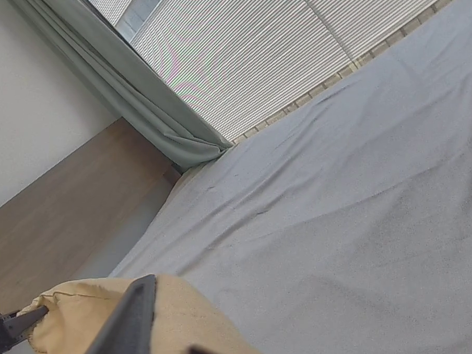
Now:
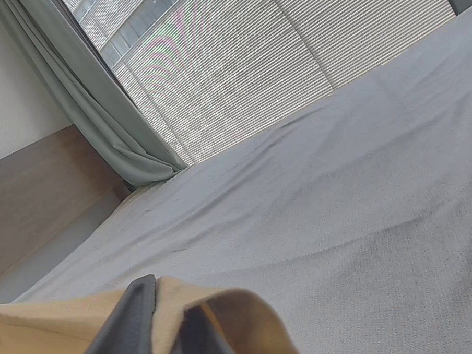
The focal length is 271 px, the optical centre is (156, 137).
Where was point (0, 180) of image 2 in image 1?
[66, 179]
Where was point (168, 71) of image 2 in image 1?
[206, 60]
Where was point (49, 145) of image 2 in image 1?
[104, 140]
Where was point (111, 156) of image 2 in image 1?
[162, 143]
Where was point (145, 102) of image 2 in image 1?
[186, 90]
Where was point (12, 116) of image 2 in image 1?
[63, 118]
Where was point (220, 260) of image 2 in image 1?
[302, 213]
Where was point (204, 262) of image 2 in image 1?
[288, 217]
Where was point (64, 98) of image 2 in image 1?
[110, 95]
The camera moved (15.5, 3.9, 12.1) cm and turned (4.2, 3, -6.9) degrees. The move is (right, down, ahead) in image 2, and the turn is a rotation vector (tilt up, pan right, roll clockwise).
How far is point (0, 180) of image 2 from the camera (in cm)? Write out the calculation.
In image 1: (66, 179)
Lens distortion: too large to triangulate
Depth ≈ 100.3 cm
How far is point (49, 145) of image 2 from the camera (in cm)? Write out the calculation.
In image 1: (104, 140)
Lens distortion: too large to triangulate
Depth ≈ 121.9 cm
